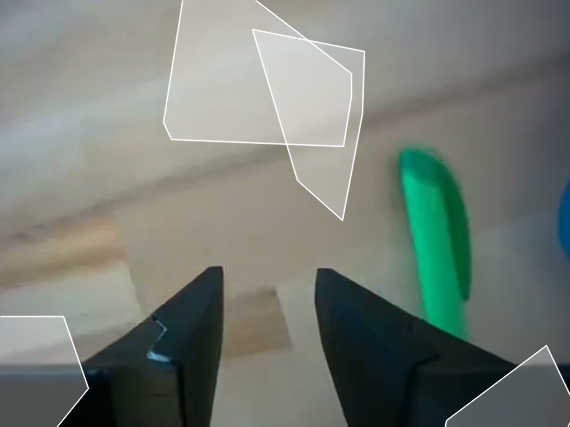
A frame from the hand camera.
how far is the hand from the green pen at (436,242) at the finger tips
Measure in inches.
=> Around 2.5 inches.
